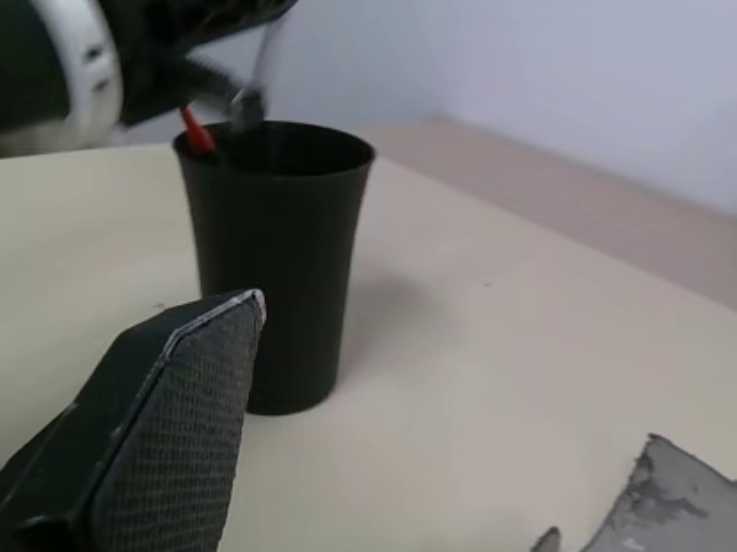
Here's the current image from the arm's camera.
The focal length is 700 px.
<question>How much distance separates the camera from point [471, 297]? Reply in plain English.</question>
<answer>About 42.1 centimetres.</answer>
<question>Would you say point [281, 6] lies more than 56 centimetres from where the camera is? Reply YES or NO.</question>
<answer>NO</answer>
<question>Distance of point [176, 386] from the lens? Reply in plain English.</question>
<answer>Looks like 7.4 centimetres.</answer>
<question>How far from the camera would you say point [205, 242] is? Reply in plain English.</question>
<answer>It's about 25.9 centimetres away.</answer>
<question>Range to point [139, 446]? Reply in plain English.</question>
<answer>6.6 centimetres from the camera.</answer>
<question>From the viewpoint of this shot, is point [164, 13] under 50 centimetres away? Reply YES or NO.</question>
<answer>YES</answer>
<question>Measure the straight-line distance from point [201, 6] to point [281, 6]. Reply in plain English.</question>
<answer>Just about 3.9 centimetres.</answer>
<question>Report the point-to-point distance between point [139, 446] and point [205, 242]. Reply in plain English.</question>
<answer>19.8 centimetres</answer>
